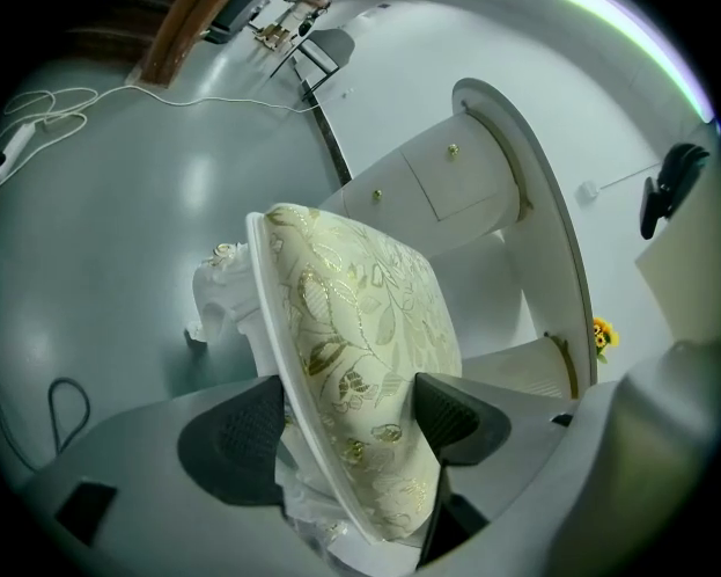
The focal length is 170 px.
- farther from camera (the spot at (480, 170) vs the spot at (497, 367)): The spot at (497, 367).
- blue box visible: N.
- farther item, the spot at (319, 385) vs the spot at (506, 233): The spot at (506, 233).
